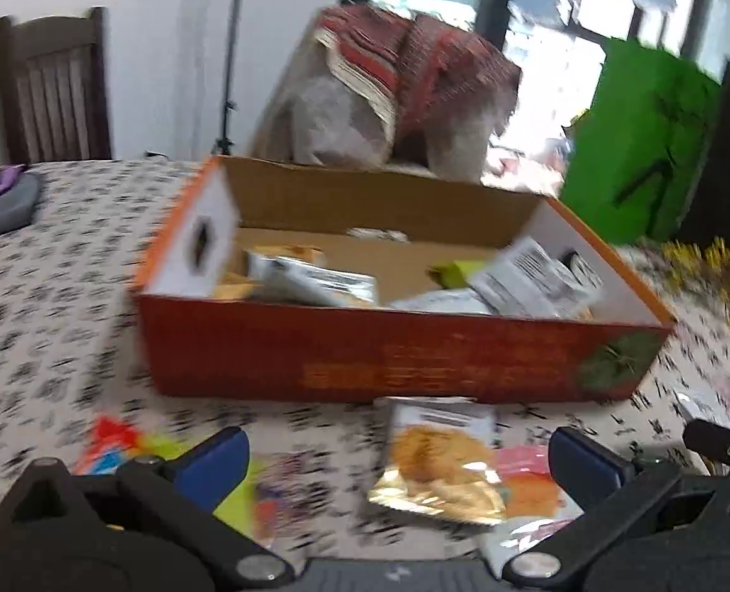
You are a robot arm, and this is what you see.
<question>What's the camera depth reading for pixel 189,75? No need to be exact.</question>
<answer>158 cm.</answer>
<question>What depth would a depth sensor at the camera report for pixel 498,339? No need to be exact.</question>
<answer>25 cm.</answer>
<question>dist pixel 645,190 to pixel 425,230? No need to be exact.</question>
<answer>32 cm.</answer>
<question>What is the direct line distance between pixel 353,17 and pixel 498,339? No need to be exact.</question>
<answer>107 cm.</answer>
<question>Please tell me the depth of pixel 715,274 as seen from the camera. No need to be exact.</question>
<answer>46 cm.</answer>
